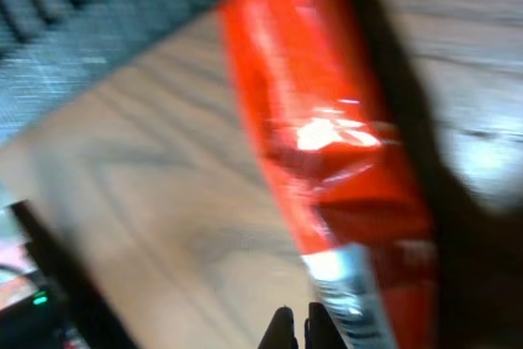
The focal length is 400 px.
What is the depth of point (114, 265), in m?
0.255
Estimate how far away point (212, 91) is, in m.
0.096
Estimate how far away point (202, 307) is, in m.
0.160
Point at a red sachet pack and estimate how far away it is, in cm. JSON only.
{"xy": [323, 133], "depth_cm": 6.2}
